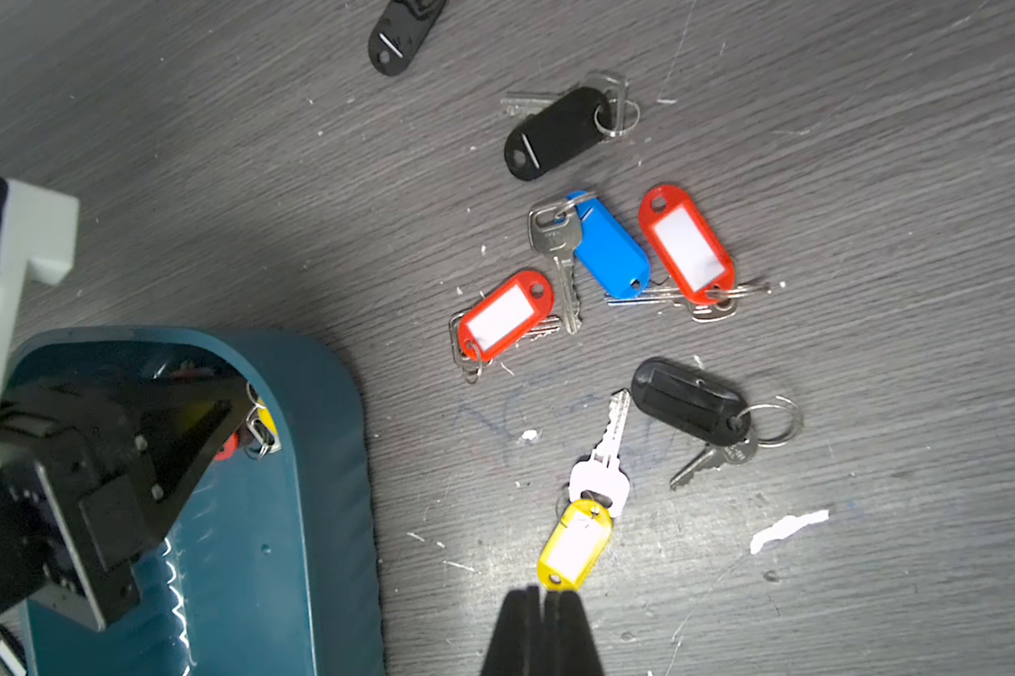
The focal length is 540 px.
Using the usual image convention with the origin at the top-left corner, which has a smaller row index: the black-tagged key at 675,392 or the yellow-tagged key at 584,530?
The black-tagged key
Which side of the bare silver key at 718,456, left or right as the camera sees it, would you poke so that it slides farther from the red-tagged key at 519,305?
Left
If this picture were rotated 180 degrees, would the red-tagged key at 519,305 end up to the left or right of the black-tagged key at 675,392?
Right
